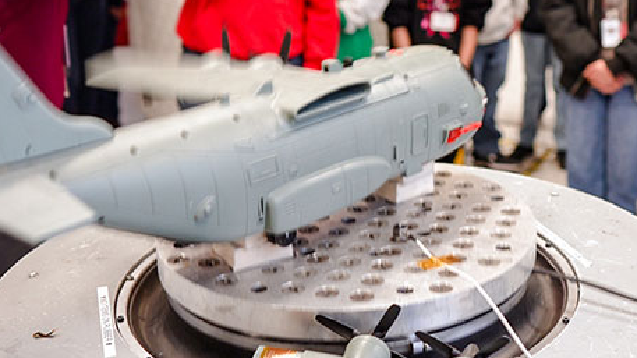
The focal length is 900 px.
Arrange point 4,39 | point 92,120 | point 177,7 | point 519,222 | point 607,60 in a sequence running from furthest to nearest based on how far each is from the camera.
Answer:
point 177,7
point 607,60
point 4,39
point 519,222
point 92,120

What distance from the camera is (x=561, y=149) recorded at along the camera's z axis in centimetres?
446

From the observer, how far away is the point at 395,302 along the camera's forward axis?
1.06 m

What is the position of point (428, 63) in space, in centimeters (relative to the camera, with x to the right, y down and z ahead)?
(16, -17, 131)

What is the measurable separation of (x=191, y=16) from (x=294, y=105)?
1903 millimetres

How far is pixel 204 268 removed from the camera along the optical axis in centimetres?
118

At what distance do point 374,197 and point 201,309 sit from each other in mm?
336

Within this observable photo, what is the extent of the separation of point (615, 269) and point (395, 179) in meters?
0.34

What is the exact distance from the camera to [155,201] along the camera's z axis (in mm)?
1041

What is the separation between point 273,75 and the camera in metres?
1.21

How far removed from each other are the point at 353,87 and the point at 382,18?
8.87 ft

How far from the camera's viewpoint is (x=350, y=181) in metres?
1.17

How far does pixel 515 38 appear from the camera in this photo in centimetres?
800

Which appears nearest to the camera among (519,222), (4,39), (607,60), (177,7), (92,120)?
(92,120)

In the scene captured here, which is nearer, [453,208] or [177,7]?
[453,208]

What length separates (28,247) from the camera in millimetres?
1788

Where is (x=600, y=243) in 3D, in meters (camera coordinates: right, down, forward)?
(0.42, 0.10, 1.32)

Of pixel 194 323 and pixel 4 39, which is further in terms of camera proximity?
pixel 4 39

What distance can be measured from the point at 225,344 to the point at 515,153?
354cm

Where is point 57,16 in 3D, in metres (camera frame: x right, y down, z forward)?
(-0.49, -0.31, 1.78)

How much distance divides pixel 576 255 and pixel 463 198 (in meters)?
0.19

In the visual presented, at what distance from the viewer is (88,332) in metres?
1.19

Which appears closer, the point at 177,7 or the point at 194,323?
the point at 194,323
